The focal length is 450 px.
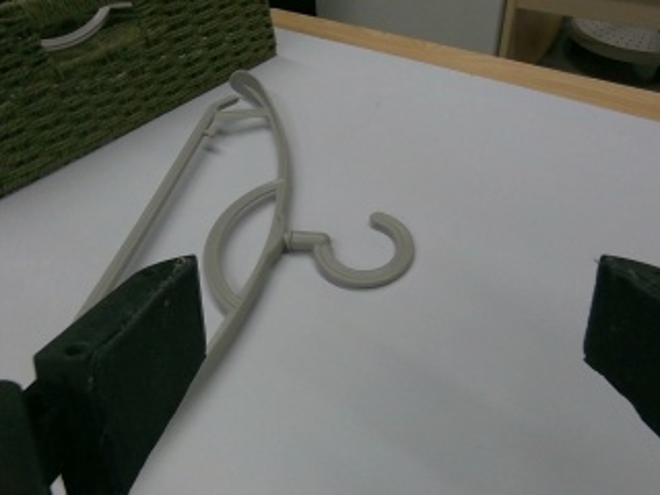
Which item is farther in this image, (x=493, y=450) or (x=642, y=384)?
(x=493, y=450)

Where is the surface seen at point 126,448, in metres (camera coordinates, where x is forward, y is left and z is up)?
(0.070, 0.031, -0.031)

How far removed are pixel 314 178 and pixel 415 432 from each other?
0.207 meters

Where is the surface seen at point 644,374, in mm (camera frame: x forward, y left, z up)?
(80, -58, -24)

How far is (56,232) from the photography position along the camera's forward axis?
1.104 feet

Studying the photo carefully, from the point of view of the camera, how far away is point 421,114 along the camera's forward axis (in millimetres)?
399

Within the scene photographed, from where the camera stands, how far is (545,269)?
0.263 m

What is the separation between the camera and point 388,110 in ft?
1.347

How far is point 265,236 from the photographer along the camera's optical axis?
0.309 meters

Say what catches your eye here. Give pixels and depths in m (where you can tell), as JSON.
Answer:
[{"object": "hanger", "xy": [269, 207]}, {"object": "basket", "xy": [42, 93], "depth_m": 0.363}]

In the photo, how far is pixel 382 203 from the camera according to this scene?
12.63 inches

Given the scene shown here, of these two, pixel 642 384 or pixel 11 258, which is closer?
pixel 642 384

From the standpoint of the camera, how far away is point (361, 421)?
21.3cm

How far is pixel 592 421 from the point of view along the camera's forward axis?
19.8 centimetres

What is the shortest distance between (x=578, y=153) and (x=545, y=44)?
5.340 ft

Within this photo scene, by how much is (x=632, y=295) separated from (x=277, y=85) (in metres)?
0.439

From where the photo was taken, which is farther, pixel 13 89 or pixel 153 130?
pixel 153 130

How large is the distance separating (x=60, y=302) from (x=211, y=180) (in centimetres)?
13.6
